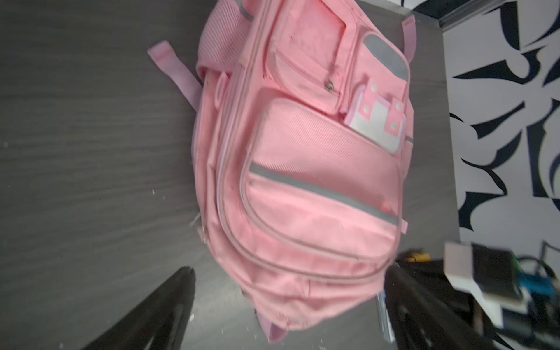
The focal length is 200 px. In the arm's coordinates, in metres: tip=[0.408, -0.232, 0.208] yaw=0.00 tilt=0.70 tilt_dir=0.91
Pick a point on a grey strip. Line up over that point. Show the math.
Grey strip: at (255, 169)
Spot straight below the gripper: (233, 233)
Offset right in the picture ≈ 0.018 m
Offset up in the picture ≈ 0.057 m
Picture right, in the arm's axes = (cos(yaw), sin(yaw)) = (cos(0.00), sin(0.00)) = (1.000, 0.000)
Picture up, in the arm's axes = (-sin(yaw), cos(yaw)) = (0.000, 1.000)
Move = offset right · picture right + offset up · picture up = 0.018 · (1.000, 0.000) + 0.057 · (0.000, 1.000) = (0.018, 0.057) m
Goal = tip + move = (0.408, -0.232) + (0.018, 0.057) = (0.426, -0.175) m
Distance to move = √(0.018² + 0.057²) = 0.060 m
Lined up to begin with (within 0.02 m)? 0.060 ≥ 0.02, so no
